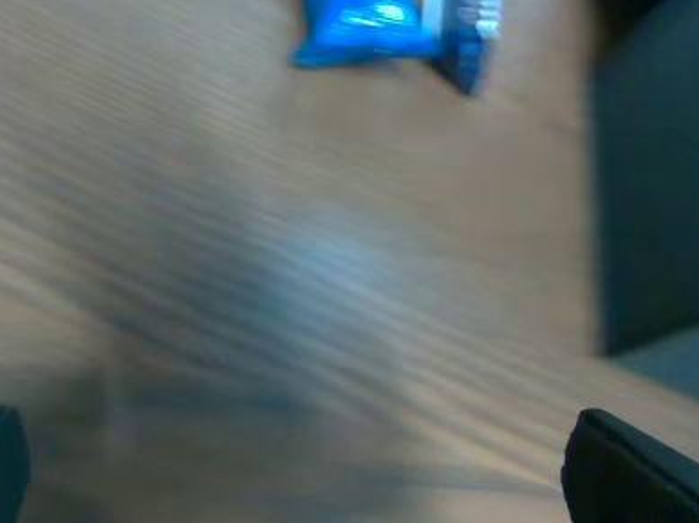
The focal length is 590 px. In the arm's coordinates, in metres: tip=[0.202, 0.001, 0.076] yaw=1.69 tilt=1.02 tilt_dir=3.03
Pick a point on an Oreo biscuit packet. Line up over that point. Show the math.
Oreo biscuit packet: at (362, 15)
Where the gripper would land: (180, 493)
Gap right in the image ≈ 0.051 m
Gap up in the image ≈ 0.181 m
Image right, in the arm's axes = (cos(yaw), sin(yaw)) = (cos(1.69), sin(1.69)) = (-0.119, 0.993)
Image up, in the arm's axes = (-sin(yaw), cos(yaw)) = (-0.993, -0.119)
Move = gap right × image right + gap up × image up = 0.051 × (-0.119, 0.993) + 0.181 × (-0.993, -0.119) = (-0.186, 0.029) m
Target = tip + move = (0.202, 0.001) + (-0.186, 0.029) = (0.016, 0.030) m
Length of the move = √((-0.186)² + 0.029²) = 0.188 m
Lined up to begin with (within 0.02 m)? 0.188 ≥ 0.02, so no
